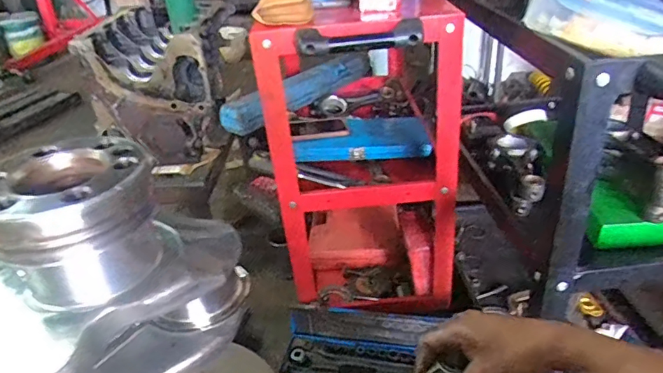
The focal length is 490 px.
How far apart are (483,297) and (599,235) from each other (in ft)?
1.32

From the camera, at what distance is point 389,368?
101.4 cm

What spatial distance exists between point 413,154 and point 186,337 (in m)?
0.82

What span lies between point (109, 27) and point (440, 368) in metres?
1.23

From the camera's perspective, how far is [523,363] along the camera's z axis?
426mm

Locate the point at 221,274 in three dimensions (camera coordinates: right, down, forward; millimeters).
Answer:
(-60, 48, 267)

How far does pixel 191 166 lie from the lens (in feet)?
4.23

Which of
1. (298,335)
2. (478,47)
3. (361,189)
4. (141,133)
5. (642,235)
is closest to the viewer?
(642,235)

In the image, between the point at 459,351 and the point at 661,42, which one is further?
the point at 661,42

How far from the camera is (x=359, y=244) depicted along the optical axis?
1.35m

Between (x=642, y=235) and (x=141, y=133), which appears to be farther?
(x=141, y=133)

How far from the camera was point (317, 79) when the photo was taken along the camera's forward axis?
4.510 ft

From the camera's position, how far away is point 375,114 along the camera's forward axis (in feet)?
4.48

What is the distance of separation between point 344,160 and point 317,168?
64 mm

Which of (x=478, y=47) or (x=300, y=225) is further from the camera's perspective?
(x=478, y=47)

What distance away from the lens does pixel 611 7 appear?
0.58 meters

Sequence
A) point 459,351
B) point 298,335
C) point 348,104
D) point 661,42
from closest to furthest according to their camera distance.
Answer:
point 459,351 < point 661,42 < point 298,335 < point 348,104

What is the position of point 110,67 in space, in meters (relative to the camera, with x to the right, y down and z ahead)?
(-0.513, -0.275, 1.157)

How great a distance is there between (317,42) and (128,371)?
582 millimetres

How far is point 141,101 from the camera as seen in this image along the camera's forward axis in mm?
1186

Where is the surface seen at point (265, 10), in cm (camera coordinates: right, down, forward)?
(-10.4, -27.8, 78.4)

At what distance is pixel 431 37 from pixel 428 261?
49.7 cm

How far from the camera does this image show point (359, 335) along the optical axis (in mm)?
1068
